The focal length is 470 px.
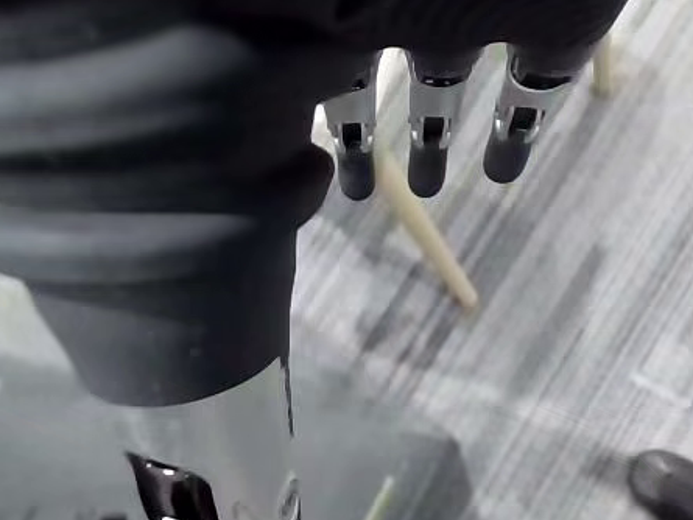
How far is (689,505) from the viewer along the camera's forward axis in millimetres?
405

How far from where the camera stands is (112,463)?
0.203m

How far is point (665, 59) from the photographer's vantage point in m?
0.615

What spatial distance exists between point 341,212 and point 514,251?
291 millimetres

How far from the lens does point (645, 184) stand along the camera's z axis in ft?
1.862

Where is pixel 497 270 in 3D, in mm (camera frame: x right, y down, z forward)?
(203, 14, 618)

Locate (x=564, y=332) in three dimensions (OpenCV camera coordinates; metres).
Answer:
(0.265, 0.088, 0.549)

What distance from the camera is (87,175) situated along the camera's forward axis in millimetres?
45

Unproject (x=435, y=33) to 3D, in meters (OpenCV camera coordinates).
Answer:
(0.012, -0.031, 0.066)

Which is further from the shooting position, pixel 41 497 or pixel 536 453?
pixel 536 453

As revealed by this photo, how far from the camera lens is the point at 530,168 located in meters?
0.649

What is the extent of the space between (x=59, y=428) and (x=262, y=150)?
18.0cm

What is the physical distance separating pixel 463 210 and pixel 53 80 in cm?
66.4

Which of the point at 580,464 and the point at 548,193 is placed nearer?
the point at 580,464

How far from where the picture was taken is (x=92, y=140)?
1.68 inches

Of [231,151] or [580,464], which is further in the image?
[580,464]

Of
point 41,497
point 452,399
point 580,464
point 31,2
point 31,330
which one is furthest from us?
point 452,399

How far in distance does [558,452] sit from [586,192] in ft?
1.076

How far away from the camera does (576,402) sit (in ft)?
1.685

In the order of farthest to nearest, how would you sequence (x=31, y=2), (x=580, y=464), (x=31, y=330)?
(x=580, y=464) → (x=31, y=330) → (x=31, y=2)

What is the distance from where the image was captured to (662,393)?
18.83 inches

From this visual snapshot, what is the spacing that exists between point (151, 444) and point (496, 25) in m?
0.072

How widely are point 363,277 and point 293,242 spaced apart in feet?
2.145
